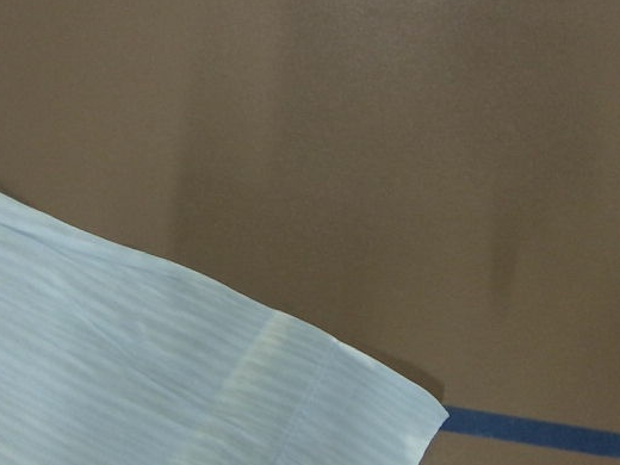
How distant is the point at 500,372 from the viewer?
0.214 m

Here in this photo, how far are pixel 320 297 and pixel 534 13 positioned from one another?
0.454ft

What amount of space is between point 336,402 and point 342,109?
11.4 cm

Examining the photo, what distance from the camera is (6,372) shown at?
0.742 feet

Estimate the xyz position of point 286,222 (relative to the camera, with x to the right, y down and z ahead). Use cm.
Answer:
(-0.9, -0.4, 21.8)

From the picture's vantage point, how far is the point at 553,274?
0.211 meters

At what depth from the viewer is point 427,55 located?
8.32 inches

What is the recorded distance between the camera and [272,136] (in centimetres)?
21.7

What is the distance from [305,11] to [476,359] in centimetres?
15.2

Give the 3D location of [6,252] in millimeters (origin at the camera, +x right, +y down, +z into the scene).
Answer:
(-121, 8, 225)

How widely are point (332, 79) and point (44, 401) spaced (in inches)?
6.74

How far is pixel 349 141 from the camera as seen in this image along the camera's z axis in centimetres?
21.5

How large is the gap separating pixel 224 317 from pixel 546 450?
0.136 m

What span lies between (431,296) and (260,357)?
0.071 m

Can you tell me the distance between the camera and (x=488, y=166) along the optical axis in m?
0.211

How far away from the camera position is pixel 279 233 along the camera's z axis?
219mm

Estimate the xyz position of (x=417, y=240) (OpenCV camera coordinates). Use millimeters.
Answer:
(42, 3, 215)

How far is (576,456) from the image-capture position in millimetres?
213
